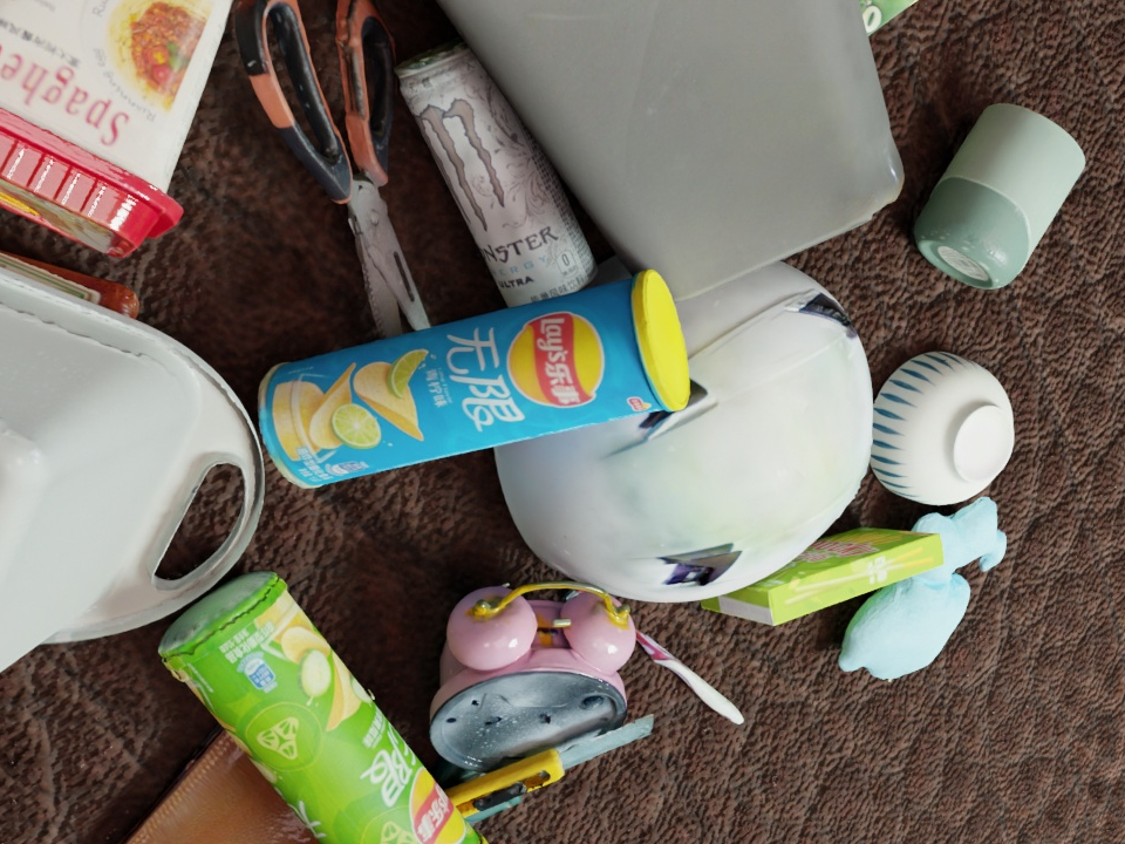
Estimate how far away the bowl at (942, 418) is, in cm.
80.3
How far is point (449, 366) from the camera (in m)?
0.518
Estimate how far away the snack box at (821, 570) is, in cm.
75.0
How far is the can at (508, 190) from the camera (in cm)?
59.8
